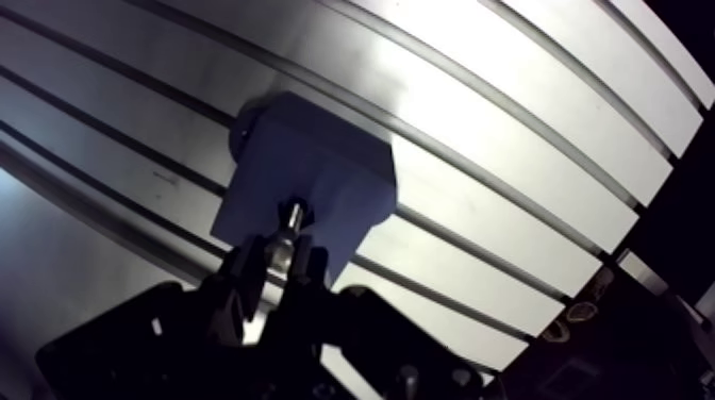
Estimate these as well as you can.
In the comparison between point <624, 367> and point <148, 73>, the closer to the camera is point <148, 73>.
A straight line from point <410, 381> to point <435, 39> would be 200 mm long.
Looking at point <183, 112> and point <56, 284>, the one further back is point <56, 284>.
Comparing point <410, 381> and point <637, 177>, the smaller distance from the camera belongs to point <410, 381>.
